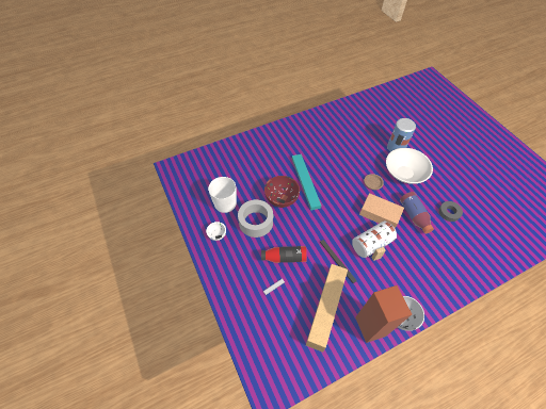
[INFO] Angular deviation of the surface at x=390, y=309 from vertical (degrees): 90
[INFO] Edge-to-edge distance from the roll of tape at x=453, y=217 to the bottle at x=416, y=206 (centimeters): 6
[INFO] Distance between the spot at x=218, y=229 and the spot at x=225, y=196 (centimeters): 13
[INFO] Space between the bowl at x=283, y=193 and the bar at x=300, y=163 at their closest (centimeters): 3
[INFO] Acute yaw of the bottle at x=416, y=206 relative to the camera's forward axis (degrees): 18
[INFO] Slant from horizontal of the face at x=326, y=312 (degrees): 0
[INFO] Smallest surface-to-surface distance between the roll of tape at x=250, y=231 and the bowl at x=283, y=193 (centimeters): 1
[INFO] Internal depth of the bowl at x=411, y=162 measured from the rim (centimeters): 4
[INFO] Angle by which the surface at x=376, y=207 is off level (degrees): 1
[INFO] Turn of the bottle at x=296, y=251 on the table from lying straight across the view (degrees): 2
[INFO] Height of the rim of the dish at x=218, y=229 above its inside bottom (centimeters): 2
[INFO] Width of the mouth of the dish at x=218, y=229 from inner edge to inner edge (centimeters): 5
